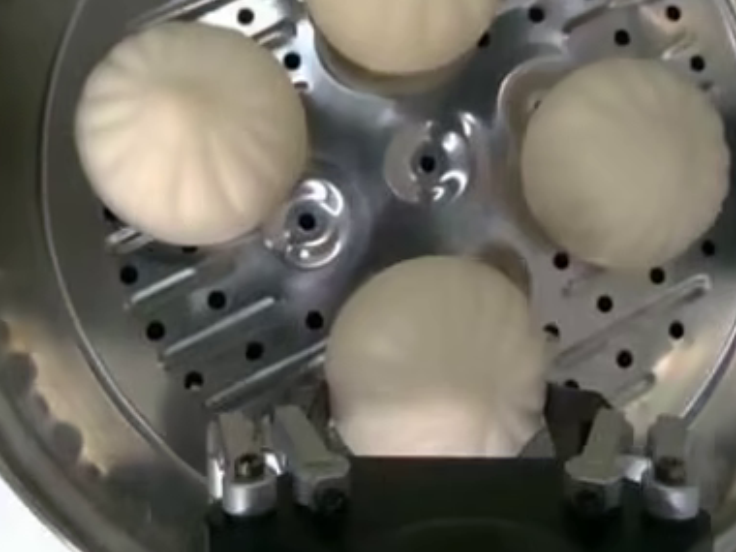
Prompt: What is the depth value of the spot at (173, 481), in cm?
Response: 24.2 cm.

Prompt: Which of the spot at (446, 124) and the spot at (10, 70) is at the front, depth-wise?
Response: The spot at (10, 70).

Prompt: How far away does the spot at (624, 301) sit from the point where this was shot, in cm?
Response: 25.0 cm.

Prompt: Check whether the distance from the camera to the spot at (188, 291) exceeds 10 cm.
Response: Yes.

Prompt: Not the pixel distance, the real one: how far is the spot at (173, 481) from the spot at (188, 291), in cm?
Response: 7.0 cm.

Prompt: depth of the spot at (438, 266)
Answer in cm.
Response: 23.8 cm.

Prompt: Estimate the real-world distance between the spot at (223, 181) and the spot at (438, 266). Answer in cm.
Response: 8.3 cm.

